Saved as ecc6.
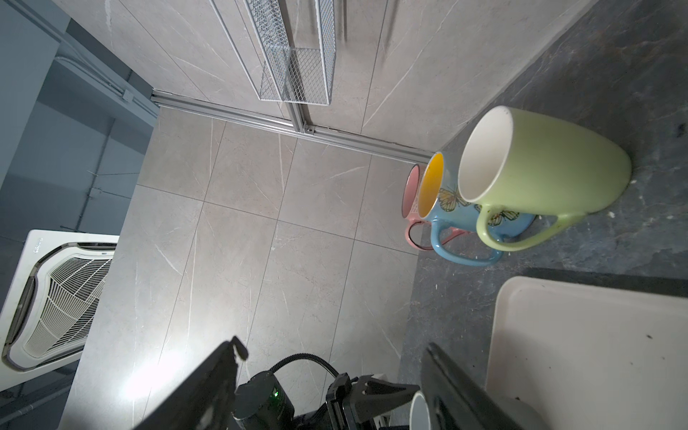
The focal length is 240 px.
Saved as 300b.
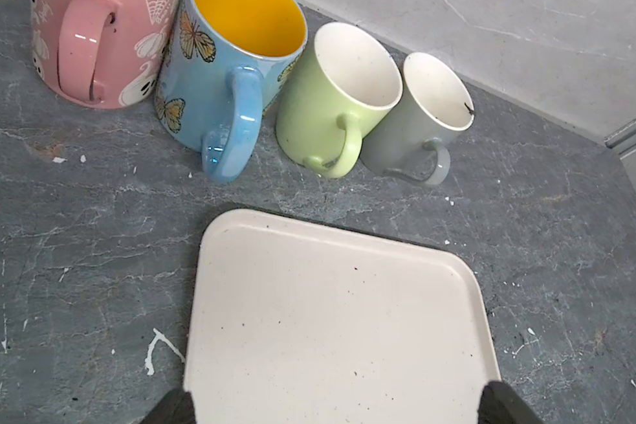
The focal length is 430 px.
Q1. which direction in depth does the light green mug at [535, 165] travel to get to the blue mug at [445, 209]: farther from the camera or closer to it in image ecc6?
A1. farther

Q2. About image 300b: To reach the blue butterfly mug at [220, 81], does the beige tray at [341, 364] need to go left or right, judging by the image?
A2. left

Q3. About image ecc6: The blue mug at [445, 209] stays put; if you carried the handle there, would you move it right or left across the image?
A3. left

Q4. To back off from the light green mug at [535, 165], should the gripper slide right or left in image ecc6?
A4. left

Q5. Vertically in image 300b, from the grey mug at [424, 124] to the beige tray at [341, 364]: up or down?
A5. down

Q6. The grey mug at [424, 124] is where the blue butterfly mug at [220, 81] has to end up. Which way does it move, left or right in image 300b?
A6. right

